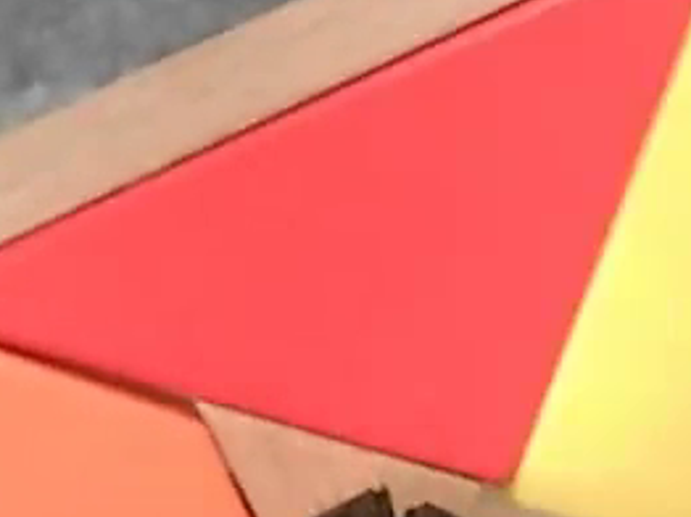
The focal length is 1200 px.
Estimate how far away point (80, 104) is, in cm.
13.1
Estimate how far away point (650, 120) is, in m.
0.14
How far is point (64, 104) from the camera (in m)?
0.14
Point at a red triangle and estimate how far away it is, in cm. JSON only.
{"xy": [365, 273], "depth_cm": 14.0}
